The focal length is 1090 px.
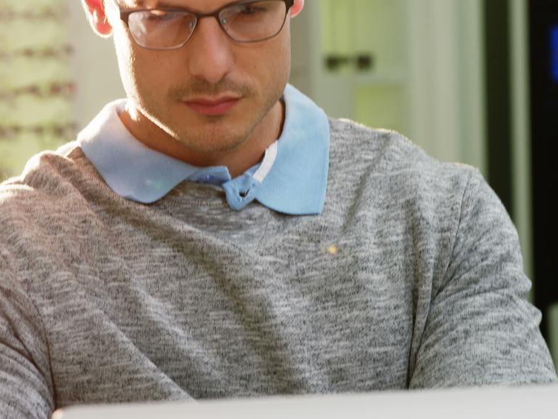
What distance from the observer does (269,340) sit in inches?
50.8

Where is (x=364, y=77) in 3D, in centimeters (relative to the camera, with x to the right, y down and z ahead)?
(30, -46, 384)

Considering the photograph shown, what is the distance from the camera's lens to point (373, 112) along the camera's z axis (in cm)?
400

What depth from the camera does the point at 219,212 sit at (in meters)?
1.35

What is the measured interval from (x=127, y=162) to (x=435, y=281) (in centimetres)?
41

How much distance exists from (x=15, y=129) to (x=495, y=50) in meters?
1.67

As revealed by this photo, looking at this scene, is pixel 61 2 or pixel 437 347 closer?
pixel 437 347

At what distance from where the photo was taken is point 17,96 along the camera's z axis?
351 centimetres

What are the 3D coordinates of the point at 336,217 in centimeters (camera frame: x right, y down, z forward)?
(7, 1, 138)

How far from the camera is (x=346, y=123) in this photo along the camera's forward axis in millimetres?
1528

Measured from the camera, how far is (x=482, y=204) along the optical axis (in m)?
1.42

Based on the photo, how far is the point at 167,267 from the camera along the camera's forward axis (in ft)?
4.29

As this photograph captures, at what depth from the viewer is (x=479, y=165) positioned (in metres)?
3.93

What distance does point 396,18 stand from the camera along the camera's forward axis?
391 centimetres

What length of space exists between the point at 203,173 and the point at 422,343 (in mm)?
345

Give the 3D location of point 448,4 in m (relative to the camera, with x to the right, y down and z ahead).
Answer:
(0.60, -0.73, 3.89)

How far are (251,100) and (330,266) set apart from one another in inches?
8.8

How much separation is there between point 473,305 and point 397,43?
270cm

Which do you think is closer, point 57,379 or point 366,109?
point 57,379

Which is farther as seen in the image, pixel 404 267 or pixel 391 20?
pixel 391 20

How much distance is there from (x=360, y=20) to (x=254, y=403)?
3.32 m
